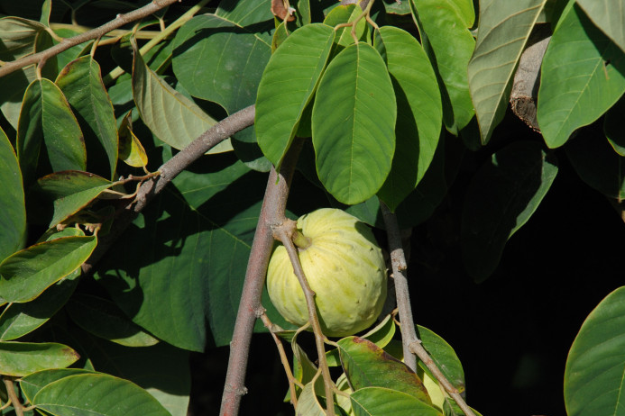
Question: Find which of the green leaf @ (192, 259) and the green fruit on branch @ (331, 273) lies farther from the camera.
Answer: The green leaf.

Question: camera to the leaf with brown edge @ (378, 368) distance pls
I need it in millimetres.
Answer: Approximately 554 millimetres.

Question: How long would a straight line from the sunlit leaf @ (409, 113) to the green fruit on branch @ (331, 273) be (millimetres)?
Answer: Approximately 126 millimetres.

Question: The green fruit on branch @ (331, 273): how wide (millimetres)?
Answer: Approximately 84 millimetres.

